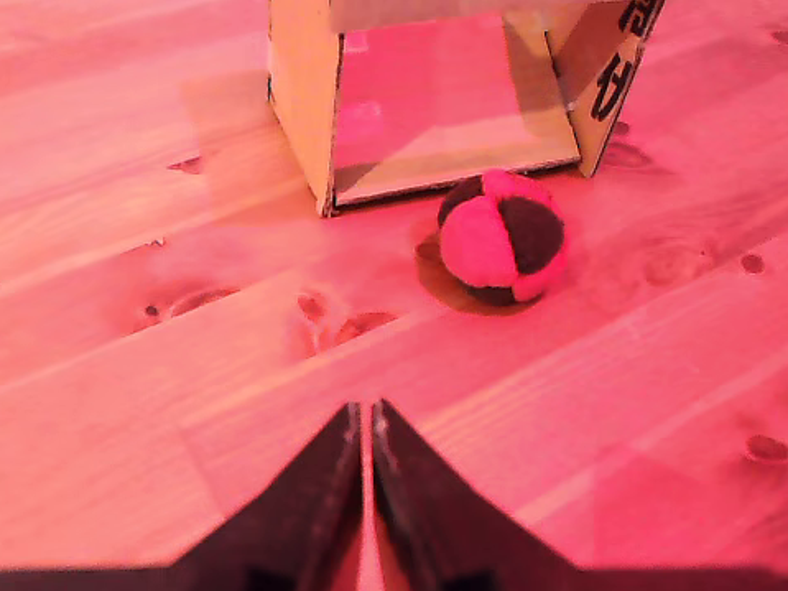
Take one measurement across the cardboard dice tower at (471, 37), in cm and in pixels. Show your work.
Physical span ≈ 17.7 cm
Edges: (270, 37), (648, 37)
Apparent span = 648 - 270 = 378 px
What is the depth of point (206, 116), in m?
0.415
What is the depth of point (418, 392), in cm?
30.1
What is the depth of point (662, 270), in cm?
35.2
